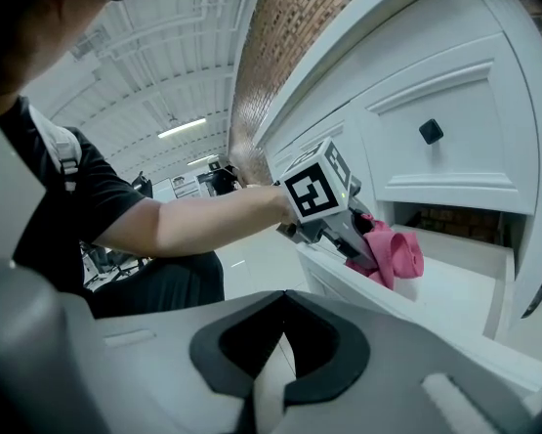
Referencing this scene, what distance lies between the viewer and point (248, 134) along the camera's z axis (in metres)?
2.527

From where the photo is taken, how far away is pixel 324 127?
338mm

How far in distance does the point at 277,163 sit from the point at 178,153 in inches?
216.48

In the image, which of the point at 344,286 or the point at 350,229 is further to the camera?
the point at 350,229

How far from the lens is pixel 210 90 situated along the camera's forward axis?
8.283 ft

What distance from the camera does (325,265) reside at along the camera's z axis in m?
0.162

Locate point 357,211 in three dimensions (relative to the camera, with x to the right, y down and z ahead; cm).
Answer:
(13.3, -0.9, 20.5)

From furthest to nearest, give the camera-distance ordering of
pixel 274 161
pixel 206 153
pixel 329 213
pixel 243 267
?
pixel 206 153
pixel 243 267
pixel 274 161
pixel 329 213

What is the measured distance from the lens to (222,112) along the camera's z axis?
348.5 cm

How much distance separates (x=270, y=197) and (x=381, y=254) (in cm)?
17.2

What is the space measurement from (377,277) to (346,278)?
0.294 ft

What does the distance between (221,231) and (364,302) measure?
0.205 metres

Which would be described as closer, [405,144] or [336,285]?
[336,285]

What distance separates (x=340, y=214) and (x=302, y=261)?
10.0cm

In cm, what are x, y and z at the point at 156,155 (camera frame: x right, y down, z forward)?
(-387.8, -204.2, 419.0)

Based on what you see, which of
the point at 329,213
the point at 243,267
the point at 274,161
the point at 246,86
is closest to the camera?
the point at 329,213

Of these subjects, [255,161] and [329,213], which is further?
[255,161]

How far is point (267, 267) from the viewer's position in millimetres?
1055

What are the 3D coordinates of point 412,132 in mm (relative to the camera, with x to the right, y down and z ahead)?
(220, -137, 155)

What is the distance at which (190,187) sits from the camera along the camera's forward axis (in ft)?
18.475

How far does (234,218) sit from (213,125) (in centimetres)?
495.7

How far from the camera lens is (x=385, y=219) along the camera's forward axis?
0.285m

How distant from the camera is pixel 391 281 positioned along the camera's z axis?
6.06 inches
